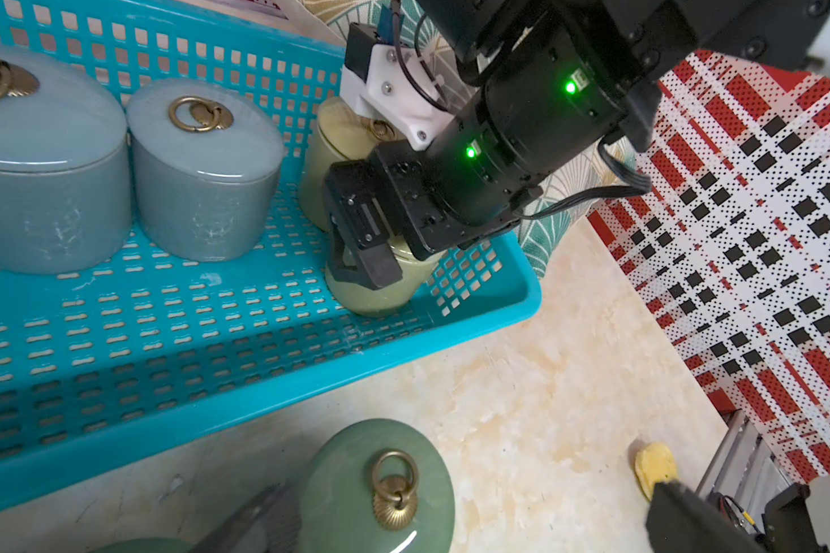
the turquoise basket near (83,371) left-right relation to gripper = left
the turquoise basket camera distance (centimeters) = 21
